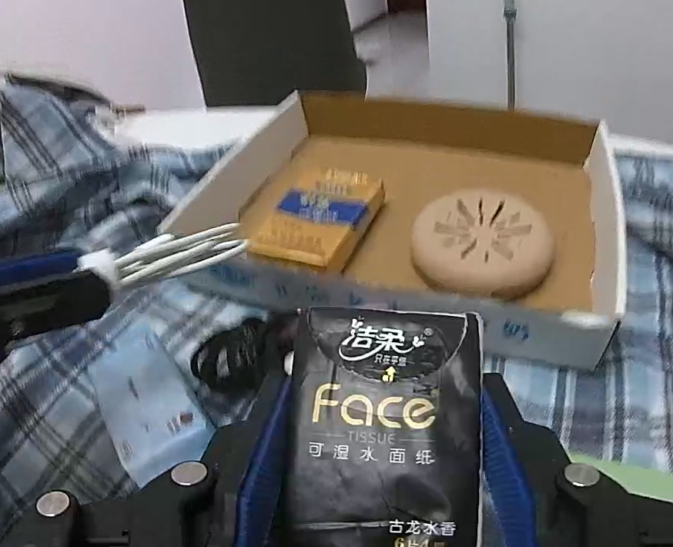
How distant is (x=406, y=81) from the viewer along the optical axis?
252.3 cm

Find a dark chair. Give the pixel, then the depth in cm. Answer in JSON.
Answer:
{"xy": [269, 17], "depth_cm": 94.3}

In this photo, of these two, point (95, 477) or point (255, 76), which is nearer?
point (95, 477)

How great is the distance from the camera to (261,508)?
8.3cm

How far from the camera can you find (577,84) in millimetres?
1131

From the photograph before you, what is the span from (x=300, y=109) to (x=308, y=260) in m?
0.173

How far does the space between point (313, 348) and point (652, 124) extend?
4.563 ft

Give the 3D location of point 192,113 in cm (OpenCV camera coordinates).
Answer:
(-17.2, -18.6, 51.8)

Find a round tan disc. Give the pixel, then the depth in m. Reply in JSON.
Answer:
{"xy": [482, 246], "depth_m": 0.245}

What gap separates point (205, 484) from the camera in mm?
78

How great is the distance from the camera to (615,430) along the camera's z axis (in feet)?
0.556

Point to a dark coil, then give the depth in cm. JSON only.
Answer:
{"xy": [226, 359], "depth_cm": 20.0}

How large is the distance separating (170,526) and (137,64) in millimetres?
2154

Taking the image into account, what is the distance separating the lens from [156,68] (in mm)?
1906

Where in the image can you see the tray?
[607,209]

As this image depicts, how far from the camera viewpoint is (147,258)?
0.173 meters

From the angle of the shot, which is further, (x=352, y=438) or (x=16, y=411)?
(x=16, y=411)

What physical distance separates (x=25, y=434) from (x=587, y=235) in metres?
0.351

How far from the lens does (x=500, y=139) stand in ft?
1.060

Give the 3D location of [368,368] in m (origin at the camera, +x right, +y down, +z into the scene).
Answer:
(0.007, 0.023, 0.112)

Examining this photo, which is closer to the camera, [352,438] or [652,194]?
[352,438]

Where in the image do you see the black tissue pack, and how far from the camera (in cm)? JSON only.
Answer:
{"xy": [388, 432], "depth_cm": 10.3}
